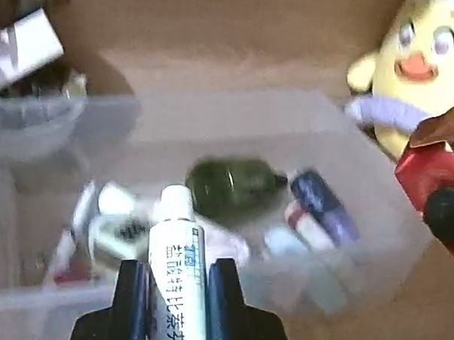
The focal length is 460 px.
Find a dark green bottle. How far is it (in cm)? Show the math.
Location: (232, 189)
Edge pixels: (236, 157), (236, 220)
Size in the image = 220 − 157 = 63 px
Actual size ≈ 4.3 cm
Depth = focal length × actual size / size in the image = 460 × 4.3 / 63 = 31.4 cm
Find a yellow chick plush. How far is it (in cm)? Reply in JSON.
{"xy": [450, 50], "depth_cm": 34.3}
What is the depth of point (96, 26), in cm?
38.6
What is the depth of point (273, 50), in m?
0.444
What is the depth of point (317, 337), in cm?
25.6
